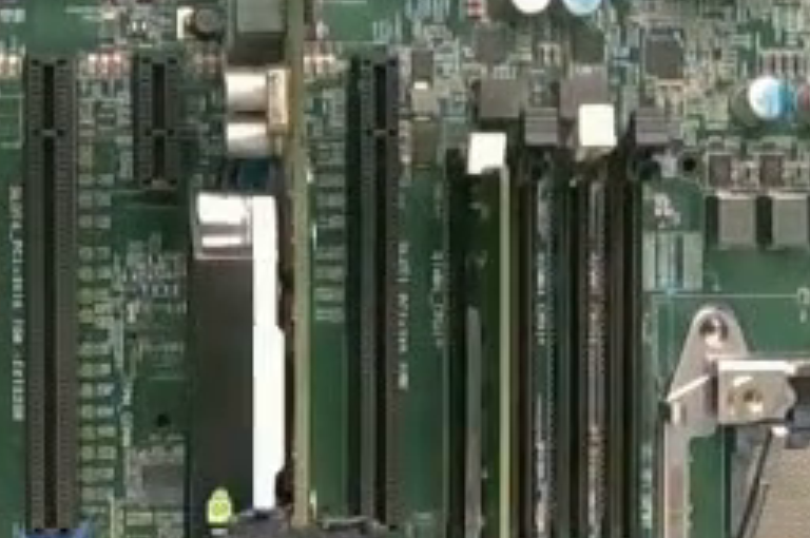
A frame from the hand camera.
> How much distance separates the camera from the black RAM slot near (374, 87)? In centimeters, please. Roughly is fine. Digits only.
24
